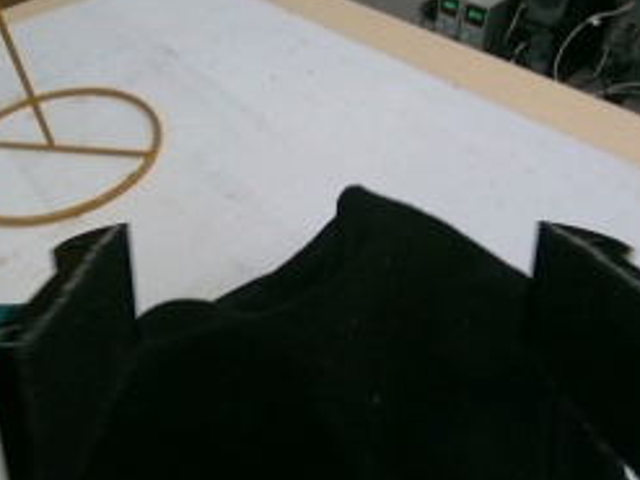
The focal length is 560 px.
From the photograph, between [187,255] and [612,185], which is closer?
[187,255]

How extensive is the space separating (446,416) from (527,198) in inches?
7.04

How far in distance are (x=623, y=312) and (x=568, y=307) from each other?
0.013m

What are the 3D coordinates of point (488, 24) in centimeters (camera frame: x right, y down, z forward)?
(49.5, -63.8, 170.6)

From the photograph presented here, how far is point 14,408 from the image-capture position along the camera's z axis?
0.204 ft

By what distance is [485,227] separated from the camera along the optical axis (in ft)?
1.121

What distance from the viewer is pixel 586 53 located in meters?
1.633

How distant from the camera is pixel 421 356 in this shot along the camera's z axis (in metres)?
0.244

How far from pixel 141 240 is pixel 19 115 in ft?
0.629

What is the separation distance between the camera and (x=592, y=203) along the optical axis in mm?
358

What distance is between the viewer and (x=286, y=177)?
1.225 ft

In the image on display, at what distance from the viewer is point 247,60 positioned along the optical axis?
0.484m

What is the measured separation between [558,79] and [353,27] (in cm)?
128.6

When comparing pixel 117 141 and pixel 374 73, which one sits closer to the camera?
pixel 117 141

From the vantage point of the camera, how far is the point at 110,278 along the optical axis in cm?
8.9

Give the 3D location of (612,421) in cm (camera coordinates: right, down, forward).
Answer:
(4.2, 2.6, 8.5)

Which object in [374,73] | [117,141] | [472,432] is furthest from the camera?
[374,73]

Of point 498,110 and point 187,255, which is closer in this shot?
point 187,255

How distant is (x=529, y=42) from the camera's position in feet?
5.188

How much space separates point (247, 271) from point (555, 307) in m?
0.232

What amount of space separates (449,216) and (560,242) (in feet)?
0.834

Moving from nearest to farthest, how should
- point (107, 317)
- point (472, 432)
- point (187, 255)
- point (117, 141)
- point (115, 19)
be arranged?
1. point (107, 317)
2. point (472, 432)
3. point (187, 255)
4. point (117, 141)
5. point (115, 19)

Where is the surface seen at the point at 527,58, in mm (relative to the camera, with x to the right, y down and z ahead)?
(573, -505, 1612)
